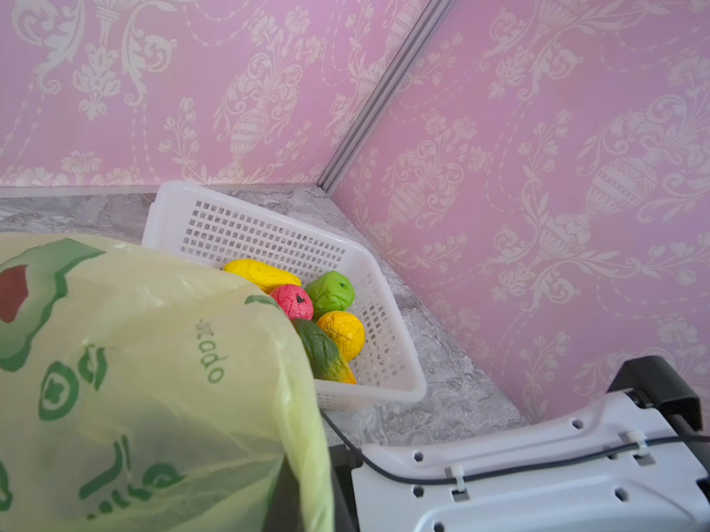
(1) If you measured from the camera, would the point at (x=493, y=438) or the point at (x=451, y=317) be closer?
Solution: The point at (x=493, y=438).
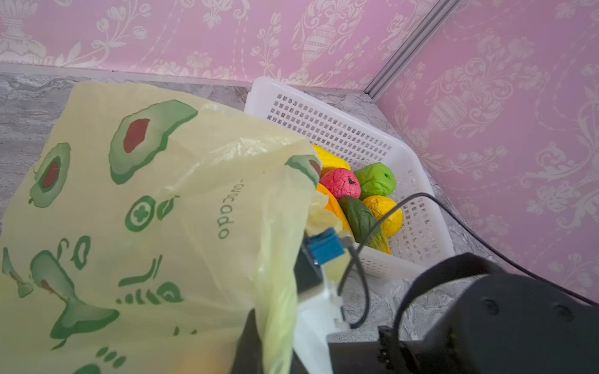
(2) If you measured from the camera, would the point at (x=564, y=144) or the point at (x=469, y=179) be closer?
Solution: The point at (x=564, y=144).
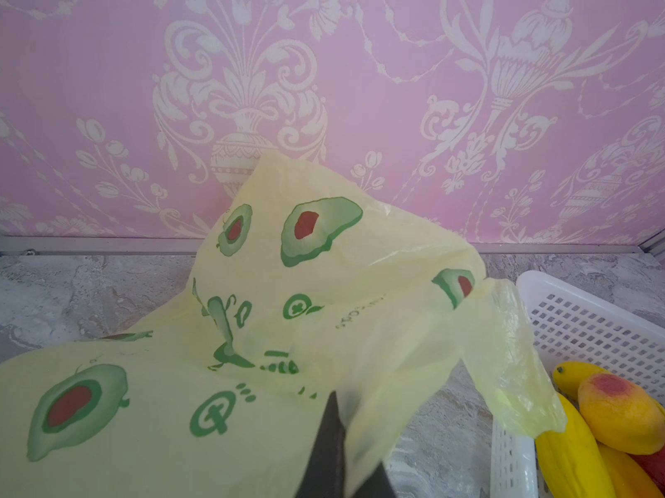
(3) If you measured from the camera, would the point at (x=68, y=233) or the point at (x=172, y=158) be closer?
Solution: The point at (x=172, y=158).
